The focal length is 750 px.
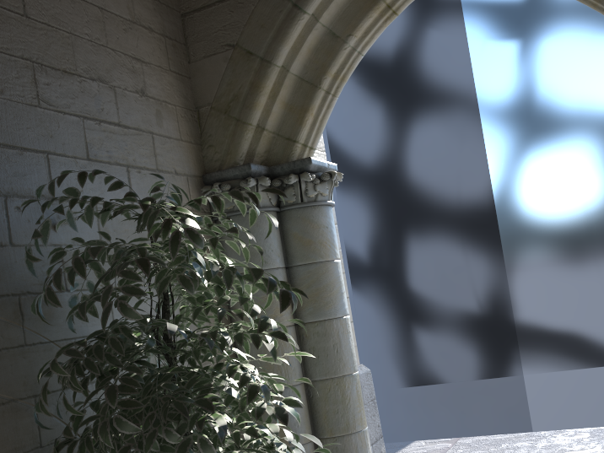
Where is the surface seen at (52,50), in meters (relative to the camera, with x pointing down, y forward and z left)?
(-0.53, 2.33, 0.75)

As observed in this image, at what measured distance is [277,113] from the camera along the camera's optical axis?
299 cm

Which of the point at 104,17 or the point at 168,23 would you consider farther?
the point at 168,23

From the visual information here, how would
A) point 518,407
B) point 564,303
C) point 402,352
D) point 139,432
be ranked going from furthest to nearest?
point 518,407
point 402,352
point 564,303
point 139,432

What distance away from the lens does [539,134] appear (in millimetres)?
4267

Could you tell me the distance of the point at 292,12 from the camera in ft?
9.35

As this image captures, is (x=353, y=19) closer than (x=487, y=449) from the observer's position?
Yes

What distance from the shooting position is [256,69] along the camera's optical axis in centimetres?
292

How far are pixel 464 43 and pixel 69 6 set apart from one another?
8.72 ft

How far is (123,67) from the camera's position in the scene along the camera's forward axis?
2.64m

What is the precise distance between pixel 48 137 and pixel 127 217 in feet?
1.13

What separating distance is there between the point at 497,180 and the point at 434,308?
2.76 ft

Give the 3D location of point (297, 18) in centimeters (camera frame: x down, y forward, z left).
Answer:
(-77, 285, 2)

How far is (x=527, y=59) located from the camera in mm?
4310

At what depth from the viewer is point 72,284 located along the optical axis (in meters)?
1.95

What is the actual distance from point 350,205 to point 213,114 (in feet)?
6.20

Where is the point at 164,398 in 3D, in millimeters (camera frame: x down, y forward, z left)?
(383, 1644, 305)

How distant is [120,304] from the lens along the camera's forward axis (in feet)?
5.37

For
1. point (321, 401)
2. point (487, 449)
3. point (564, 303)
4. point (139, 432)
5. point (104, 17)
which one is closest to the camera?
point (139, 432)

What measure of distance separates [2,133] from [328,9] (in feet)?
4.40

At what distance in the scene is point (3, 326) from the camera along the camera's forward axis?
1.93 metres

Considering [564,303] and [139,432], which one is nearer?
[139,432]

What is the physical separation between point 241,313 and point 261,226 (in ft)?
3.83
